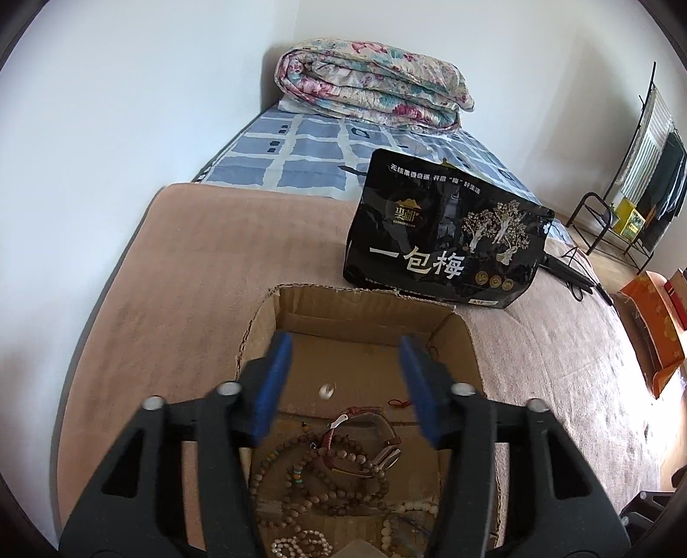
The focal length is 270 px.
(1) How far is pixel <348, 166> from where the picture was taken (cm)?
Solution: 53.7
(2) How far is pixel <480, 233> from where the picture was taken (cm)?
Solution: 25.8
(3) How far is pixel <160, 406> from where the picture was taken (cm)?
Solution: 6.3
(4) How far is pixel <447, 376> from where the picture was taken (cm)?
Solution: 8.2
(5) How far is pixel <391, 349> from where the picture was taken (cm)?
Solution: 25.0
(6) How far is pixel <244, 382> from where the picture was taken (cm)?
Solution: 8.3
